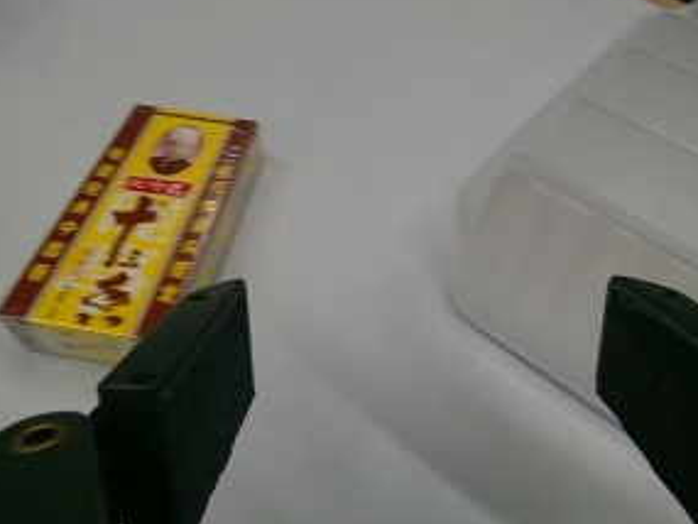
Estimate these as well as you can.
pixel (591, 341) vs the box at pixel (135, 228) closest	pixel (591, 341)
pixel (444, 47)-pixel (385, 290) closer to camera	pixel (385, 290)
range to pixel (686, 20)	25.5 cm
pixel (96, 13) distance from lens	34.3 cm
